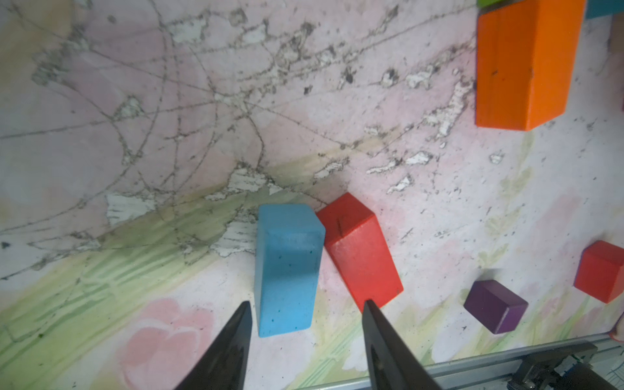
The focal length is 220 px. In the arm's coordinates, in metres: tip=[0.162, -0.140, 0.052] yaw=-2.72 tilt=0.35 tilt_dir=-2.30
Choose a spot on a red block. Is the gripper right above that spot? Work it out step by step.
Red block: at (356, 245)
Going straight down, the gripper lands at: (299, 291)
Offset right in the image ≈ 0.029 m
Offset up in the image ≈ 0.019 m
Image right, in the arm's axes = (cos(yaw), sin(yaw)) = (cos(-2.72), sin(-2.72)) = (-0.912, -0.409)
Image up, in the arm's axes = (-sin(yaw), cos(yaw)) = (0.409, -0.912)
Move = offset right × image right + offset up × image up = 0.029 × (-0.912, -0.409) + 0.019 × (0.409, -0.912) = (-0.019, -0.029) m
Target = tip + move = (0.162, -0.140) + (-0.019, -0.029) = (0.143, -0.169) m
Length of the move = √((-0.019)² + (-0.029)²) = 0.035 m
Lined up (within 0.02 m)? 0.035 ≥ 0.02, so no
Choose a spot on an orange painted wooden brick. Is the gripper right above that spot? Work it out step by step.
Orange painted wooden brick: at (527, 34)
Going straight down, the gripper lands at: (299, 291)
Offset right in the image ≈ 0.115 m
Offset up in the image ≈ 0.110 m
Image right, in the arm's axes = (cos(yaw), sin(yaw)) = (cos(-2.72), sin(-2.72)) = (-0.912, -0.409)
Image up, in the arm's axes = (-sin(yaw), cos(yaw)) = (0.409, -0.912)
Move = offset right × image right + offset up × image up = 0.115 × (-0.912, -0.409) + 0.110 × (0.409, -0.912) = (-0.060, -0.147) m
Target = tip + move = (0.162, -0.140) + (-0.060, -0.147) = (0.102, -0.287) m
Length of the move = √((-0.060)² + (-0.147)²) = 0.159 m
Lined up (within 0.02 m)? 0.159 ≥ 0.02, so no
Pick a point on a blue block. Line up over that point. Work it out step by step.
Blue block: at (291, 230)
Going straight down, the gripper lands at: (299, 291)
Offset right in the image ≈ -0.003 m
Offset up in the image ≈ 0.031 m
Image right, in the arm's axes = (cos(yaw), sin(yaw)) = (cos(-2.72), sin(-2.72)) = (-0.912, -0.409)
Image up, in the arm's axes = (-sin(yaw), cos(yaw)) = (0.409, -0.912)
Move = offset right × image right + offset up × image up = -0.003 × (-0.912, -0.409) + 0.031 × (0.409, -0.912) = (0.015, -0.027) m
Target = tip + move = (0.162, -0.140) + (0.015, -0.027) = (0.177, -0.167) m
Length of the move = √(0.015² + (-0.027)²) = 0.031 m
Already lined up (within 0.02 m)? 0.031 ≥ 0.02, so no
